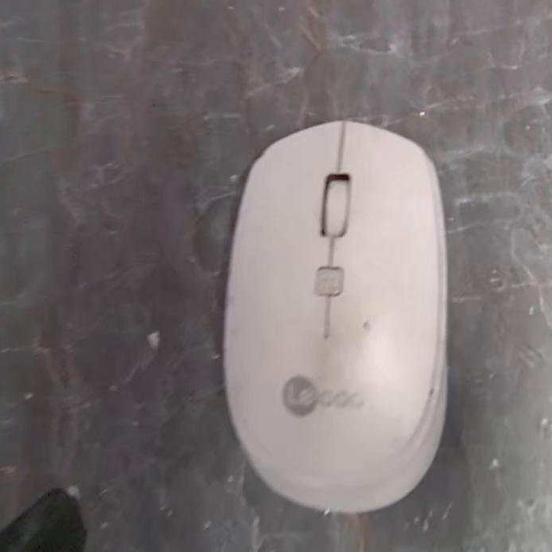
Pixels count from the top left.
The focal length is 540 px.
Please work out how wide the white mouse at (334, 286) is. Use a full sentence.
A gripper closing on the white mouse at (334, 286) needs an opening of about 5.6 cm.

